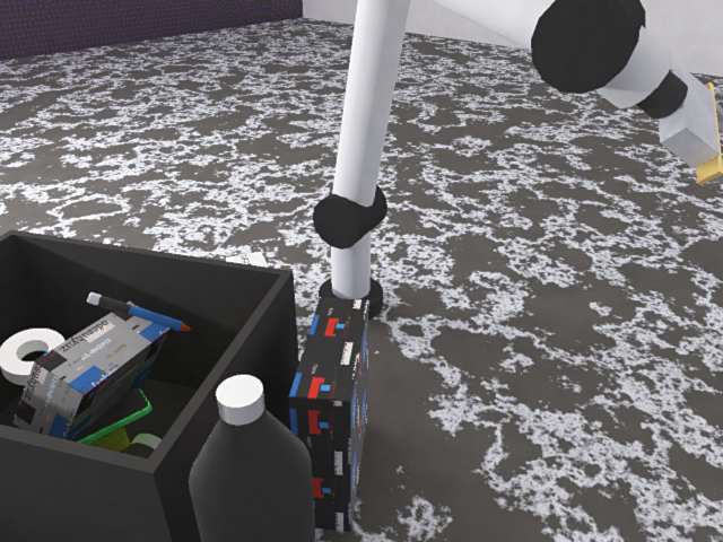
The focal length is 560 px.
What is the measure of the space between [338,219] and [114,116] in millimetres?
1423

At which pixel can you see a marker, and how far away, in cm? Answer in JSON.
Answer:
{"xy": [137, 312], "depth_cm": 67.8}

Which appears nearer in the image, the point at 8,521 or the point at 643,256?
the point at 8,521

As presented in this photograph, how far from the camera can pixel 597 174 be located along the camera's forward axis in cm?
152.0

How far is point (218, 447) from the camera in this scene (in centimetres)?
37.6

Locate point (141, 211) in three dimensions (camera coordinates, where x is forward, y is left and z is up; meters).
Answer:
(1.305, 0.508, 0.137)

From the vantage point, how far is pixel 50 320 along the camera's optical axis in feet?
2.667

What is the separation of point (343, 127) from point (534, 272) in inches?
19.98

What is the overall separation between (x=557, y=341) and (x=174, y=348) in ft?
1.932

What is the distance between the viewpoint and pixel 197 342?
0.760 m

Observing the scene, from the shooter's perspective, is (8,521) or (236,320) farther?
(236,320)

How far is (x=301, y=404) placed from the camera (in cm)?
52.8

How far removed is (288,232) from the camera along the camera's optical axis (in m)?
1.225

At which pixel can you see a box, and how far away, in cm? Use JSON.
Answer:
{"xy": [88, 375], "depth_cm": 57.8}

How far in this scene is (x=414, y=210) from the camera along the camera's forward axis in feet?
4.334

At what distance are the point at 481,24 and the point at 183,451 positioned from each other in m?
0.504

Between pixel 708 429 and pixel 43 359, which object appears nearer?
pixel 43 359

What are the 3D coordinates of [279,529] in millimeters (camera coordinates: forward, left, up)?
(389, 56, -178)

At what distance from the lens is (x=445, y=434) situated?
74.4 cm
